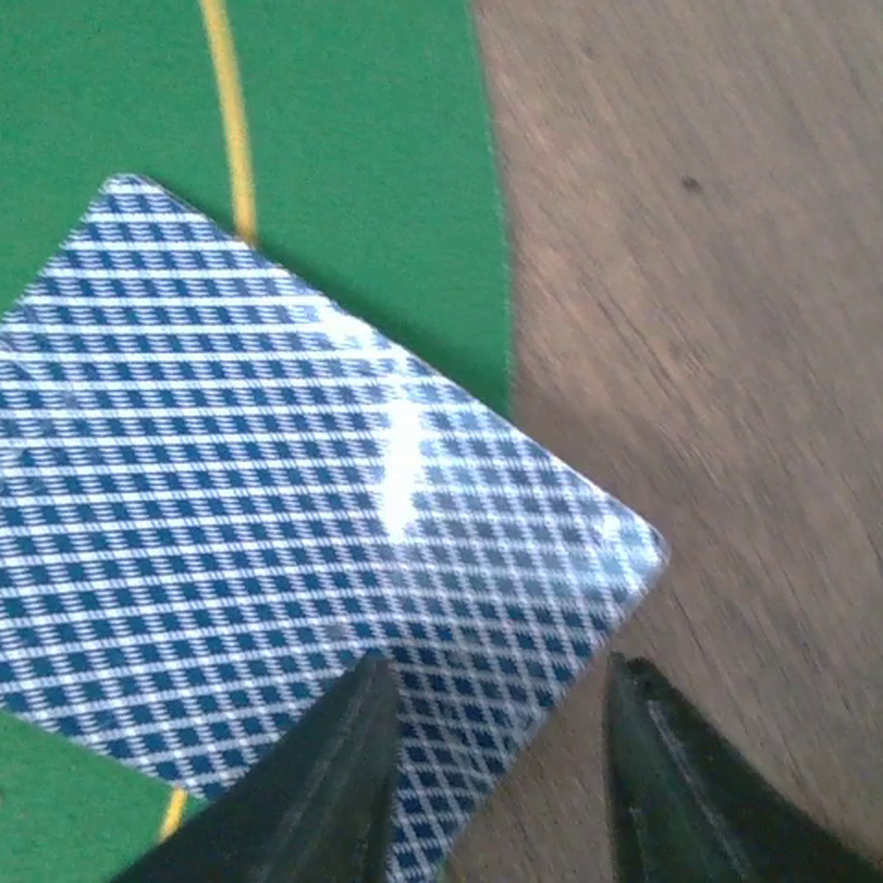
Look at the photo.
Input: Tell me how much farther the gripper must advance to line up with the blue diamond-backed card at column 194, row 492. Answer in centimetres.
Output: 0.6 cm
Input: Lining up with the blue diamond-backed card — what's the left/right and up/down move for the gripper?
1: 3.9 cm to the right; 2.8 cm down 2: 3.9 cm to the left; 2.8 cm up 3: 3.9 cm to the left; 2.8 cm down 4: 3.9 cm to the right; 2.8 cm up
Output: 2
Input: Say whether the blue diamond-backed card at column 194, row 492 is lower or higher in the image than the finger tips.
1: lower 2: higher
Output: 2
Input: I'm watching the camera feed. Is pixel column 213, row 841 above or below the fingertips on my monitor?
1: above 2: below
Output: 2
